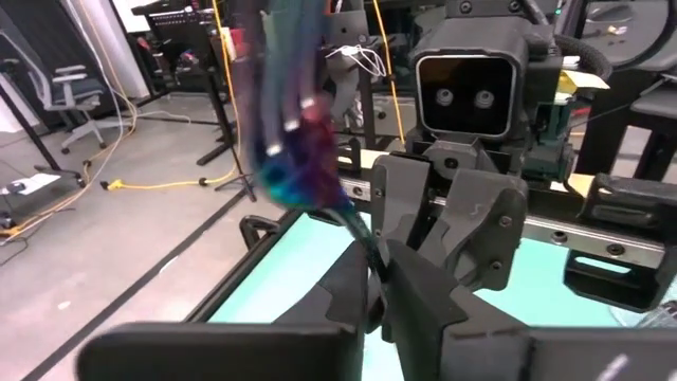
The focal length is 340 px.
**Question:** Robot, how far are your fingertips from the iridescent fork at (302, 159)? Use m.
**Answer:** around 0.06 m

